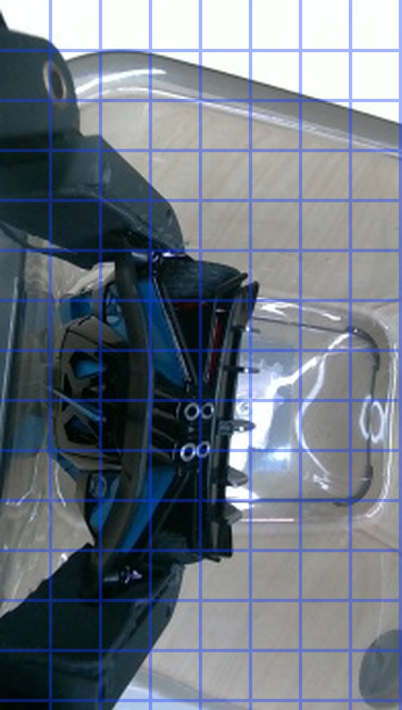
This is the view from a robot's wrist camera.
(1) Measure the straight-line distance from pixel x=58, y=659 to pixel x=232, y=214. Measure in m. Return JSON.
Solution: {"answer_m": 0.226}
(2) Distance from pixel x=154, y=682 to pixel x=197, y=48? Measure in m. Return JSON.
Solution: {"answer_m": 0.338}
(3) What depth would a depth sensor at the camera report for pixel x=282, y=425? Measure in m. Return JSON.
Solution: {"answer_m": 0.253}
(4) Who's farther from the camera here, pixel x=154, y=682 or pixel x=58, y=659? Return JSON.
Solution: {"answer": "pixel x=154, y=682"}
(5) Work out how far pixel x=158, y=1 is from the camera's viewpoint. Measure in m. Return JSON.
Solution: {"answer_m": 0.245}
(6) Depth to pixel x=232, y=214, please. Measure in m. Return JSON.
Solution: {"answer_m": 0.249}
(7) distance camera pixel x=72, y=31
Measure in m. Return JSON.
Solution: {"answer_m": 0.228}
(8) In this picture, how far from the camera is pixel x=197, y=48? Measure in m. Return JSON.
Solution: {"answer_m": 0.250}
